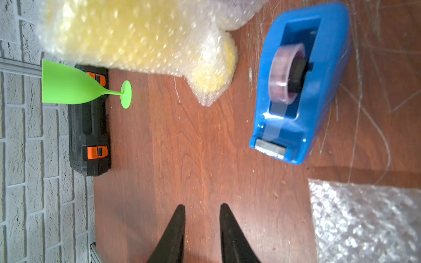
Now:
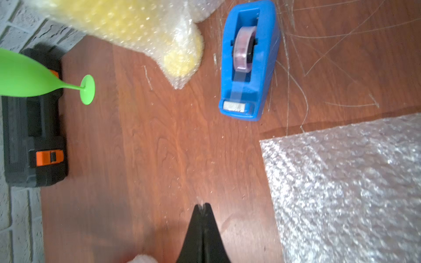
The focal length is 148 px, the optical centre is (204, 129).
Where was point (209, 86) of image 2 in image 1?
[241, 107]
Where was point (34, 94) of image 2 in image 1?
[83, 101]
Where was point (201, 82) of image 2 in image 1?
[231, 101]
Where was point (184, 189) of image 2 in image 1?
[206, 215]
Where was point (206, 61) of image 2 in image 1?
[240, 76]
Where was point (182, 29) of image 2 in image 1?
[210, 46]
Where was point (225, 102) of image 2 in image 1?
[257, 141]
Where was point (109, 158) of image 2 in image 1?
[141, 162]
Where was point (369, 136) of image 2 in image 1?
out of view
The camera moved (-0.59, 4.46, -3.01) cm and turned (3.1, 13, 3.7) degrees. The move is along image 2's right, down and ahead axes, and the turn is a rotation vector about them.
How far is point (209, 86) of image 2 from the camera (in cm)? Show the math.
In image 1: (241, 107)
Lens distortion: small
Corrected for the turn = (241, 107) rotated by (-3.1, -13, -3.7) degrees = (205, 114)
Parallax in y = 114 - 86 = 28 px
Pixels from centre = 114 - 129 = -15 px
Depth = (focal length · move down - pixels from centre · move ahead) / parallax = (148 · 4.46 - (-15) · (-3.01)) / 28 = (660.08 - 45.15) / 28 = 614.93 / 28 = 22.0 cm
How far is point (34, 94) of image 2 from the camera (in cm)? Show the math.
In image 1: (83, 101)
Lens distortion: small
Corrected for the turn = (83, 101) rotated by (-3.1, -13, -3.7) degrees = (12, 114)
Parallax in x = 12 - 34 = -22 px
Pixels from centre = 12 - 204 = -192 px
Depth = (focal length · move right - pixels from centre · move ahead) / parallax = (148 · (-0.59) - (-192) · (-3.01)) / (-22) = (-87.32 - 577.92) / (-22) = -665.24 / (-22) = 30.2 cm
